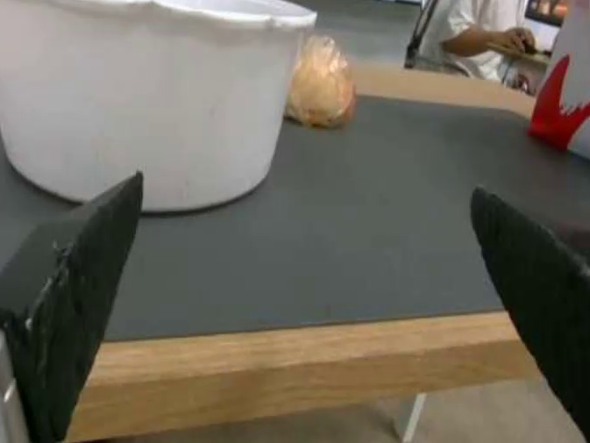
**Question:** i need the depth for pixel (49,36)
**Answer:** around 21.6 centimetres

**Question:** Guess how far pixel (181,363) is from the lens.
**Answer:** around 20.0 centimetres

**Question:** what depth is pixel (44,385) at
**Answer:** around 7.9 centimetres

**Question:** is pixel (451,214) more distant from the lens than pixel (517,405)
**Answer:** nope

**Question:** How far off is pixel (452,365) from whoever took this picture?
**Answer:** around 25.1 centimetres

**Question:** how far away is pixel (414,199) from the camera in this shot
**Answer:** around 38.6 centimetres

